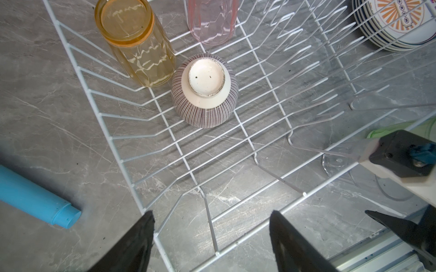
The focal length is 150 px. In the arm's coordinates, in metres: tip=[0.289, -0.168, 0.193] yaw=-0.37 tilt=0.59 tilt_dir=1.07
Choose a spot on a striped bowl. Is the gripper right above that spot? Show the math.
Striped bowl: pixel (204, 91)
Going straight down, the gripper lands at: (201, 177)
Gap right in the image ≈ 0.000 m
Gap up in the image ≈ 0.117 m
Image right, in the arm's axes = (cos(yaw), sin(yaw)) = (cos(-0.37), sin(-0.37)) = (0.932, -0.362)
Image up, in the arm's axes = (-sin(yaw), cos(yaw)) = (0.362, 0.932)
Move = gap right · image right + gap up · image up = 0.000 · (0.932, -0.362) + 0.117 · (0.362, 0.932) = (0.042, 0.109) m
Target = tip + move = (0.289, -0.168) + (0.042, 0.109) = (0.331, -0.059) m
Length of the move = √(0.042² + 0.109²) = 0.117 m
Lined up (within 0.02 m)? 0.117 ≥ 0.02, so no
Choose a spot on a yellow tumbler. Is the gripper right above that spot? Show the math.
Yellow tumbler: pixel (139, 47)
Going straight down, the gripper lands at: (201, 177)
Gap right in the image ≈ -0.075 m
Gap up in the image ≈ 0.153 m
Image right, in the arm's axes = (cos(yaw), sin(yaw)) = (cos(-0.37), sin(-0.37)) = (0.932, -0.362)
Image up, in the arm's axes = (-sin(yaw), cos(yaw)) = (0.362, 0.932)
Move = gap right · image right + gap up · image up = -0.075 · (0.932, -0.362) + 0.153 · (0.362, 0.932) = (-0.015, 0.170) m
Target = tip + move = (0.289, -0.168) + (-0.015, 0.170) = (0.274, 0.002) m
Length of the move = √((-0.015)² + 0.170²) = 0.171 m
Lined up (within 0.02 m)? 0.171 ≥ 0.02, so no
